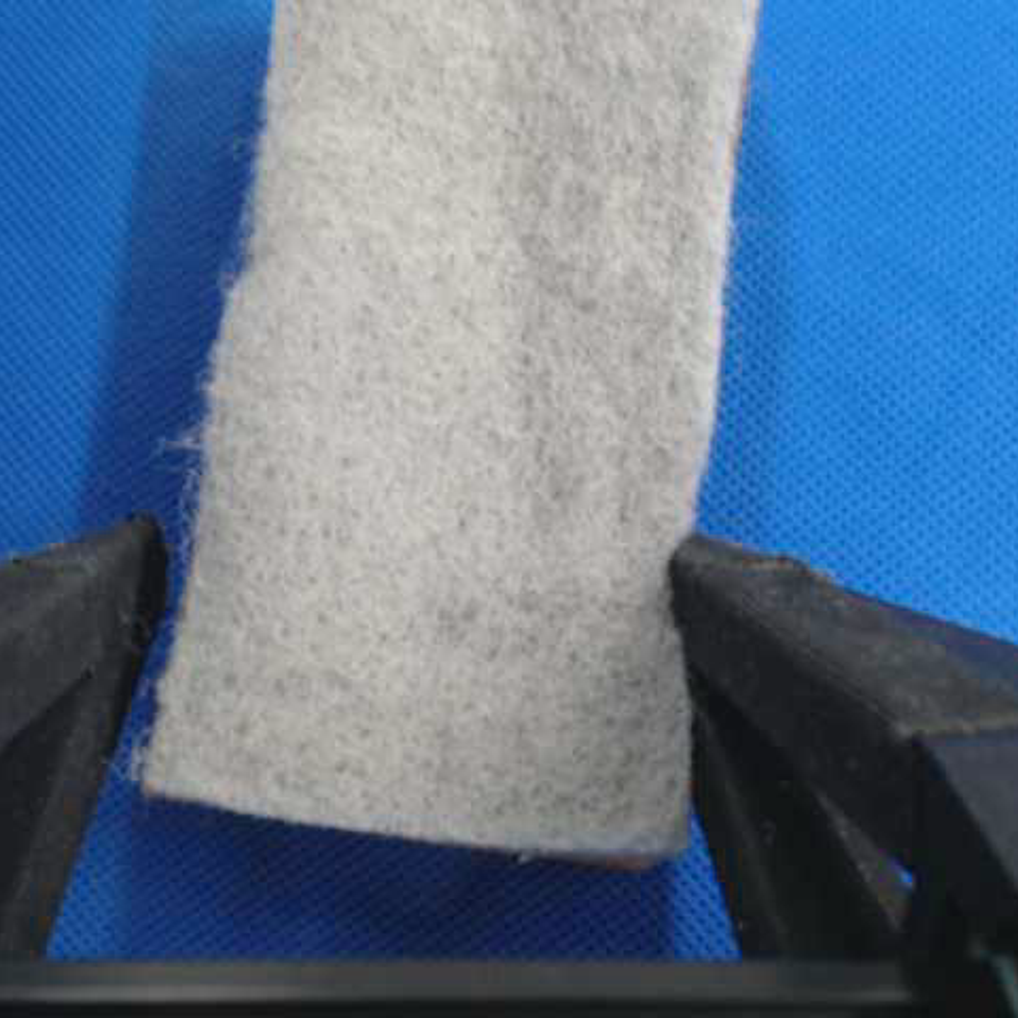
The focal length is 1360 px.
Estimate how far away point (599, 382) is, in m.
0.123
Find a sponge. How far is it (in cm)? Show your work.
Location: (467, 376)
Endpoints: (209, 389), (710, 432)
Size in the image = √((710 − 209)² + (432 − 389)²) = 503 px
Physical size ≈ 4.6 cm
Distance from the camera = focal length × physical size ÷ size in the image = 1360 × 4.6 ÷ 503 = 12.4 cm
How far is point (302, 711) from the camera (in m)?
0.120
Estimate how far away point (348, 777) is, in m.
0.120
